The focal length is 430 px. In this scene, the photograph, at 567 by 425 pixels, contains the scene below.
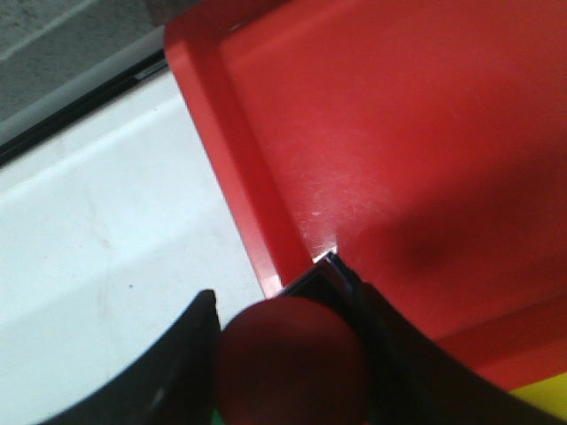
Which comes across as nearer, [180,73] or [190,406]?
[190,406]

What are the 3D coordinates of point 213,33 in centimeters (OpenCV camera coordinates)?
(-4.2, -9.7, 25.0)

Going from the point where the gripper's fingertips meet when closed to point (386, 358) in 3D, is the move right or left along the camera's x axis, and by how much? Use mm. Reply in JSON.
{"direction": "right", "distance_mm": 18}

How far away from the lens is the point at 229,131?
24.3 centimetres

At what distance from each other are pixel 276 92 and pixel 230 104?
28 mm

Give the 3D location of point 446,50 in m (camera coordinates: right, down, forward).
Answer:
(0.082, -0.079, 0.226)

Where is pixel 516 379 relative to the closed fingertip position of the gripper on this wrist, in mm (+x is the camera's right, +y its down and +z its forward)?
(95, 41, 65)

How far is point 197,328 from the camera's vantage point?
92mm

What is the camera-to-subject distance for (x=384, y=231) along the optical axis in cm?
22.8

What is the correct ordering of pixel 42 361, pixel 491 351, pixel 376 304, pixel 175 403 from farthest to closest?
pixel 42 361
pixel 491 351
pixel 376 304
pixel 175 403

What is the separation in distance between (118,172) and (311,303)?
0.700ft

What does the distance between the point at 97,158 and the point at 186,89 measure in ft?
0.278

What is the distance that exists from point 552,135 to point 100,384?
0.295 meters

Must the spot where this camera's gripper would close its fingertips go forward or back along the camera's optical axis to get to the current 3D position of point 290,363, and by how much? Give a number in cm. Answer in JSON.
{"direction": "back", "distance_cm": 3.1}

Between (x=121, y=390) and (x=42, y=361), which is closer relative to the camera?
(x=121, y=390)

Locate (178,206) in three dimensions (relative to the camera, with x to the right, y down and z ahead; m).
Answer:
(-0.065, 0.002, 0.263)

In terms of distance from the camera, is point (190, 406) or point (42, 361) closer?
point (190, 406)

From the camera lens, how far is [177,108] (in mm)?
264

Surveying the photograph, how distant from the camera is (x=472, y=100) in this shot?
223 mm

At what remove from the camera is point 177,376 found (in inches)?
2.95

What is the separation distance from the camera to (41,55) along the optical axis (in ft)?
0.676

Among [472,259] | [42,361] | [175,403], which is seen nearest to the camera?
[175,403]

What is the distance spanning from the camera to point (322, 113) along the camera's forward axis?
0.786ft

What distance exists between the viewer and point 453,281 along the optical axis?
22.0cm

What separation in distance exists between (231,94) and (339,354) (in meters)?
0.193

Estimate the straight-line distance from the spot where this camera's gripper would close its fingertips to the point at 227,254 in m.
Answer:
0.142
